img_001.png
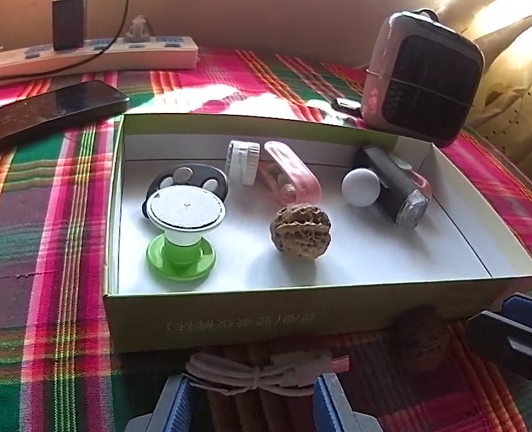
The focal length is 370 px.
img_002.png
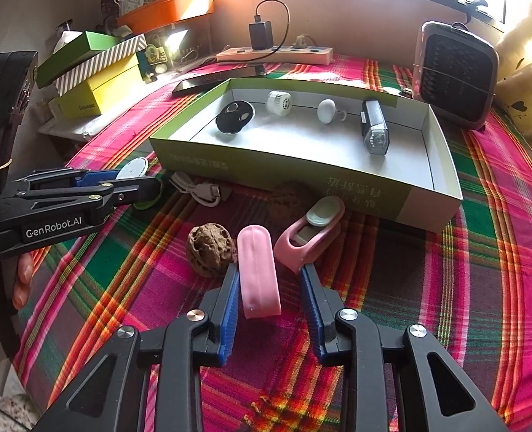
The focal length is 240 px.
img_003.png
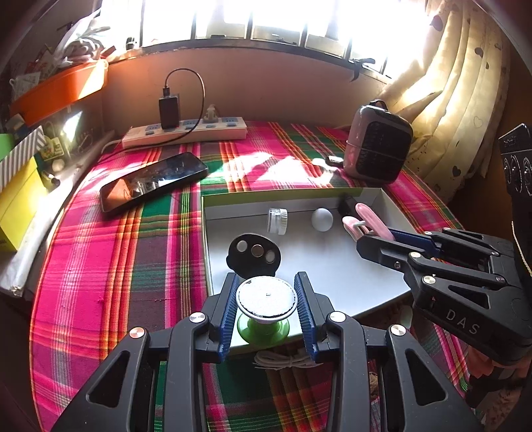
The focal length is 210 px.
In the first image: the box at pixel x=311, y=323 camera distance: 14.8 cm
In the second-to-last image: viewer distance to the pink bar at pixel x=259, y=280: 10.9 cm
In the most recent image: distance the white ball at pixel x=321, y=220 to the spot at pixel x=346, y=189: 5.9 cm
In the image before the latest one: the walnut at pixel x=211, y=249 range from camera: 11.9 cm
